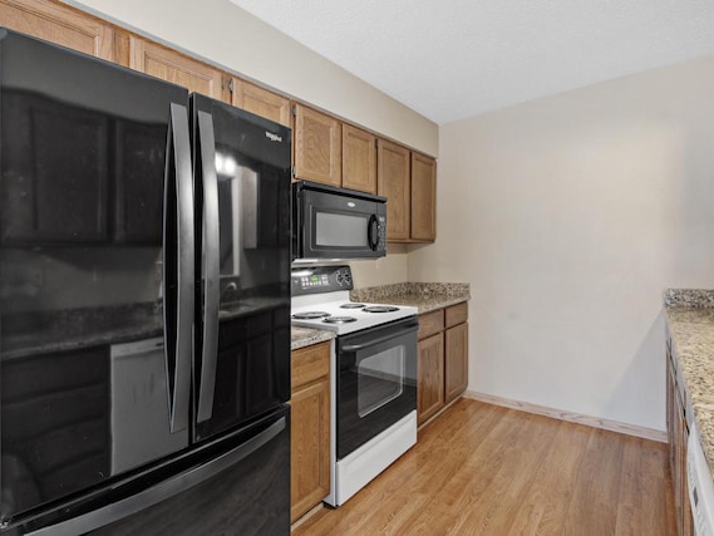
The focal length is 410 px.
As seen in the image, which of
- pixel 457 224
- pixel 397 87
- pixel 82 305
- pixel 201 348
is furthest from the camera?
pixel 457 224

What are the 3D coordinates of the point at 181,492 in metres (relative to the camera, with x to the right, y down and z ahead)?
(-0.45, 0.58, 1.07)

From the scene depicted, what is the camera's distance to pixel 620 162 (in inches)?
105

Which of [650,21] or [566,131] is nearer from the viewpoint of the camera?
[650,21]

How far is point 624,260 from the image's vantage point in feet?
8.73

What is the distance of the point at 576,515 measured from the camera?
6.17ft

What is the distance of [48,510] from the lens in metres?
0.89

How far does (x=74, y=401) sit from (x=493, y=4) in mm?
2171

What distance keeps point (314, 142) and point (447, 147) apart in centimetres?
158

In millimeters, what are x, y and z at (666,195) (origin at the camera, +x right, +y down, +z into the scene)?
(1975, -464, 2499)

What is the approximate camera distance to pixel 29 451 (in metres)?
0.85

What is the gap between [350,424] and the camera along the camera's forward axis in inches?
79.7

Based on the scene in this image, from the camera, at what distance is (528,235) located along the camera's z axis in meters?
3.06

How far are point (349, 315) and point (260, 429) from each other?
1.12 m

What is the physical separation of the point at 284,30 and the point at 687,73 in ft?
7.98

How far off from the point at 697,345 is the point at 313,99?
2.11 metres

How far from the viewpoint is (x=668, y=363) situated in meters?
2.10

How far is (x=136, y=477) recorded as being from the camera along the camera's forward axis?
39.8 inches

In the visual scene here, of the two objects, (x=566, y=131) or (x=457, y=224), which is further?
(x=457, y=224)

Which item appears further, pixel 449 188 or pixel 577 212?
pixel 449 188

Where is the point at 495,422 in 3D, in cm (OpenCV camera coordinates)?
(101, 113, 293)

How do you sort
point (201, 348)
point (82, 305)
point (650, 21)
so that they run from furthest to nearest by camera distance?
1. point (650, 21)
2. point (201, 348)
3. point (82, 305)

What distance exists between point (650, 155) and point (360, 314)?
214 cm
